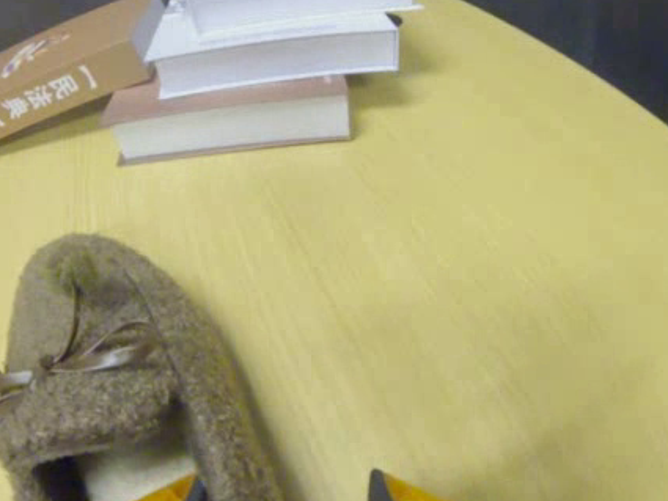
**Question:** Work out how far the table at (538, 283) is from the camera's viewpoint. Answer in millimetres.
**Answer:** 257

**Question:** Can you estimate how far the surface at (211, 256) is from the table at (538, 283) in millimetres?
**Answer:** 179

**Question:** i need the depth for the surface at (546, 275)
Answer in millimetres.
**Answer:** 260

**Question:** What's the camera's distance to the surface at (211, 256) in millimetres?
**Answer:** 284

